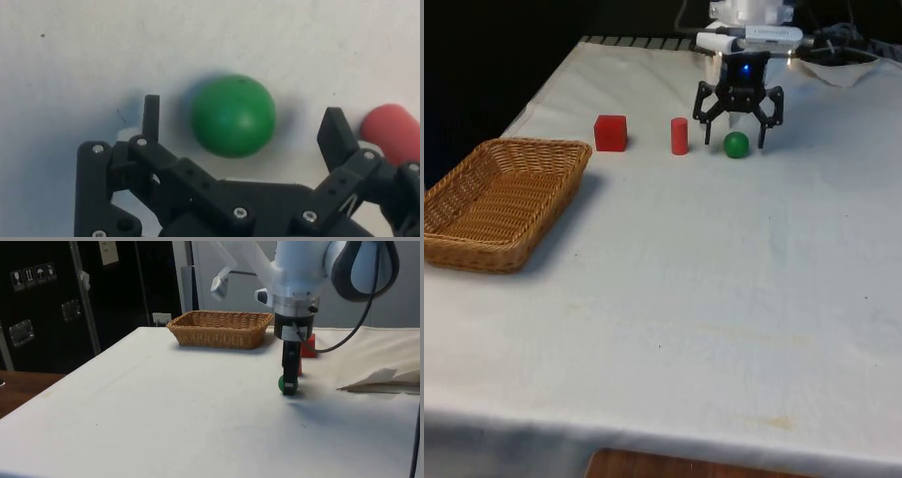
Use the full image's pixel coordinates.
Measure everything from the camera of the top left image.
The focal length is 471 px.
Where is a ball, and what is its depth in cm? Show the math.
Pixel: (233, 114)
Opposite edges: (190, 116), (275, 116)
Span in the image = 275 - 190 = 85 px
Actual span ≈ 4.3 cm
Distance from the camera = focal length * actual span / span in the image = 471 * 4.3 / 85 = 23.8 cm
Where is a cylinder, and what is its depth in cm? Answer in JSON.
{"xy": [397, 132], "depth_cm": 25.9}
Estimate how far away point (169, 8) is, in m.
0.230
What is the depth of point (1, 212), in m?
0.293
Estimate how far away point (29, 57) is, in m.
0.237
